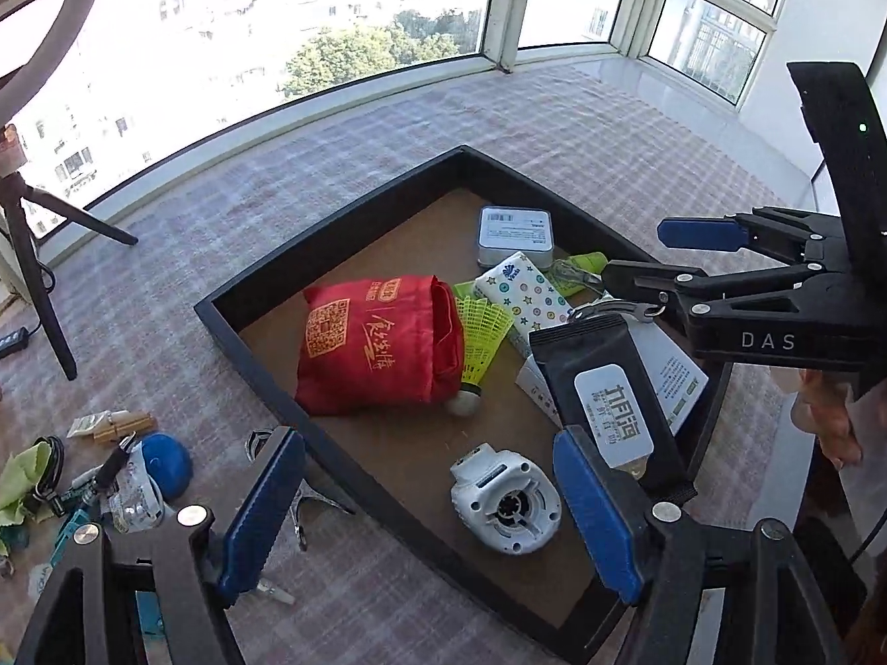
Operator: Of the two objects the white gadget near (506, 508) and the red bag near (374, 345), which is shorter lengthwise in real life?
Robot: the white gadget
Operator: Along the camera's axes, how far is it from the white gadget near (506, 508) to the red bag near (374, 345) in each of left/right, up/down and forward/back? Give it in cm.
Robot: 8.0 centimetres left, 9.7 centimetres up and 3.1 centimetres forward
